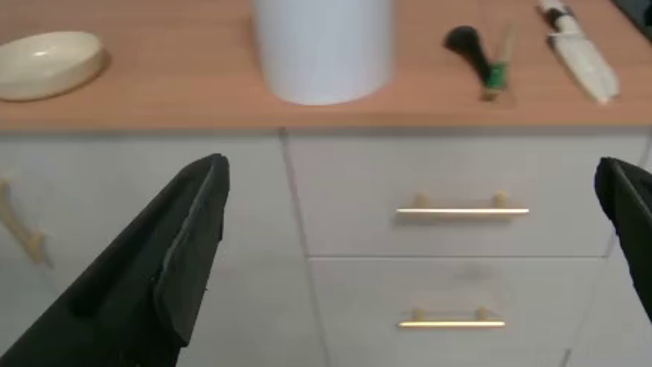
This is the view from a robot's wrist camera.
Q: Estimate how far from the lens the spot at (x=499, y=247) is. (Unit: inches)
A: 24.1
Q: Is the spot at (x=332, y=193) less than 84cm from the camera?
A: Yes
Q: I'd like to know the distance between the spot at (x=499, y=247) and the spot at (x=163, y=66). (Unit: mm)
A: 464
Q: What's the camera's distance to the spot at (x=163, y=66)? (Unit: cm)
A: 60.1
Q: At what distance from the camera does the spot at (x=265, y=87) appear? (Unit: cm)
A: 53.3
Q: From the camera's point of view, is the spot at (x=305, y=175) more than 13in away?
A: Yes
